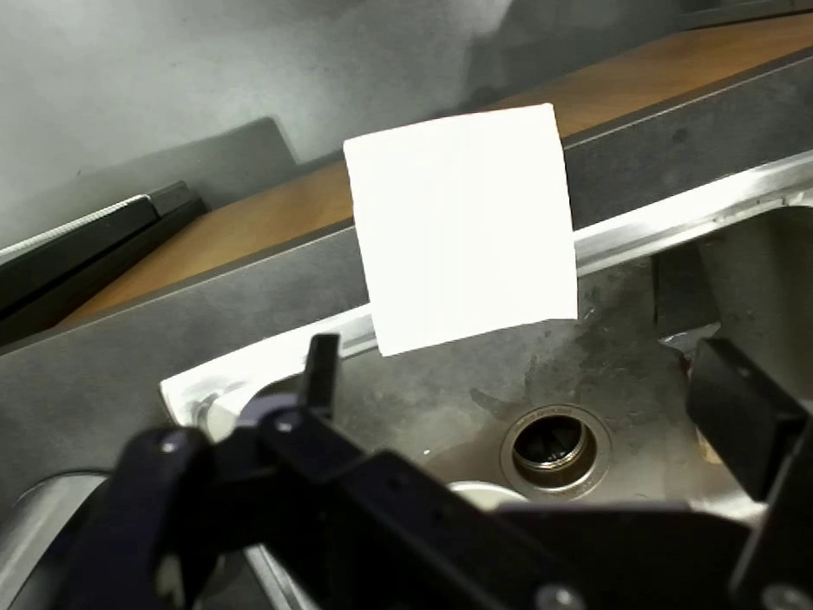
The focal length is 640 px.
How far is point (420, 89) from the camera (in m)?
1.189
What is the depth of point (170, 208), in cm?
109.0
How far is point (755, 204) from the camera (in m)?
0.429
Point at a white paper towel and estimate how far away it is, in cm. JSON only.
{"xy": [457, 177], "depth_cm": 42.5}
